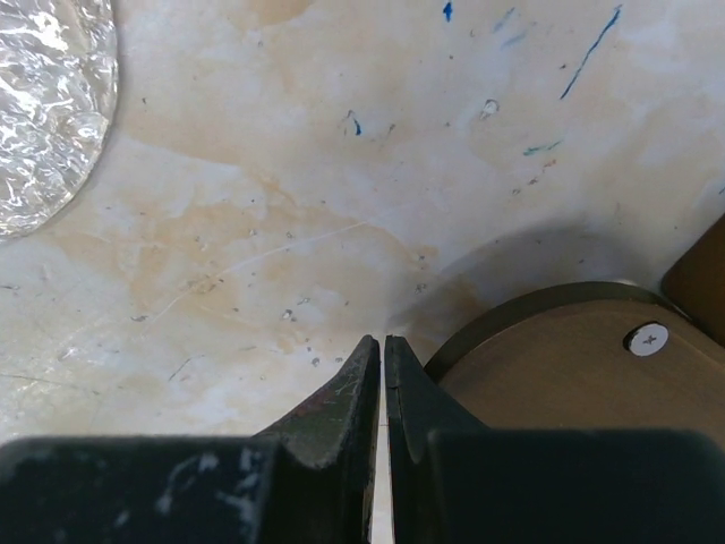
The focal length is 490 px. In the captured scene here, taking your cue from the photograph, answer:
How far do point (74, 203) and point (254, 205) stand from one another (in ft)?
0.146

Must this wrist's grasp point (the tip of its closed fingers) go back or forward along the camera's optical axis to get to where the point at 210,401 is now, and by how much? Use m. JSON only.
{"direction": "forward", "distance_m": 0.019}

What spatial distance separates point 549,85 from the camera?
4.88 inches

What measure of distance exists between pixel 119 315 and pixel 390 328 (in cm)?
8.1

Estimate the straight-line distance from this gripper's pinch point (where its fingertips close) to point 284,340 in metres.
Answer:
0.032

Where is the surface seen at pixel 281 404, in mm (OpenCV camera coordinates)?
(-28, 46, 172)

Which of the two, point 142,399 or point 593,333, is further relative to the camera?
point 142,399

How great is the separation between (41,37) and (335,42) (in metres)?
0.063

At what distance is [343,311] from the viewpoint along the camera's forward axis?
0.505 feet

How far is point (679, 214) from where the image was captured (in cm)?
14.8

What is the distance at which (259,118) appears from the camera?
0.400 feet

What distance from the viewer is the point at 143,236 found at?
0.443 ft

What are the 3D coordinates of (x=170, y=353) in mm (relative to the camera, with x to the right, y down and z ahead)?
(-59, 25, 155)

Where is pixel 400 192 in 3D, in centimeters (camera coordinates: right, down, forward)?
(1.1, -2.2, 13.5)

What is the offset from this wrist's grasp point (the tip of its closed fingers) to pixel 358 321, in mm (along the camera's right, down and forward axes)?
(-8, -6, 8)

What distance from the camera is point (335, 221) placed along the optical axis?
138mm

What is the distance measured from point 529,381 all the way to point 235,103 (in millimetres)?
108

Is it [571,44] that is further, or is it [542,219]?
[542,219]

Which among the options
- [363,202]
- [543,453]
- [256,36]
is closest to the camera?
[543,453]

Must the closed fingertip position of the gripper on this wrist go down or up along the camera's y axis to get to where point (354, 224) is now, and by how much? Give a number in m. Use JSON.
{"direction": "up", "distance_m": 0.035}

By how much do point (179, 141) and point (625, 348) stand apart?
0.133 meters

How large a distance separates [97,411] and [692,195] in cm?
20.2

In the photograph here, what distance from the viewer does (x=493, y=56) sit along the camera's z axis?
0.391ft

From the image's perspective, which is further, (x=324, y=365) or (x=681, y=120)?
(x=324, y=365)

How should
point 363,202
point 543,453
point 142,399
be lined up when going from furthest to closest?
point 142,399
point 363,202
point 543,453

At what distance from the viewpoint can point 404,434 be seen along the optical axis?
0.075 metres

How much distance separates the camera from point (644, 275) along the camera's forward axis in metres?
0.159
